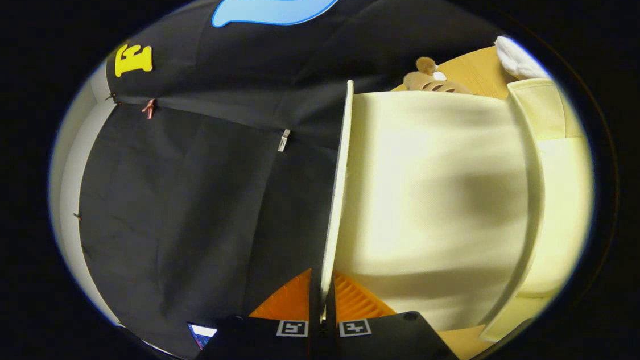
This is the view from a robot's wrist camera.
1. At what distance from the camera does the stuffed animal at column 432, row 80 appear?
0.337 m.
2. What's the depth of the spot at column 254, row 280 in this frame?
0.594 m.
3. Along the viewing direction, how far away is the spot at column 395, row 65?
0.449 m.
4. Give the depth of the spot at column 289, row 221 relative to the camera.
0.705 m.
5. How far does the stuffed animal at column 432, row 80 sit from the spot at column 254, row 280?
0.945 m.
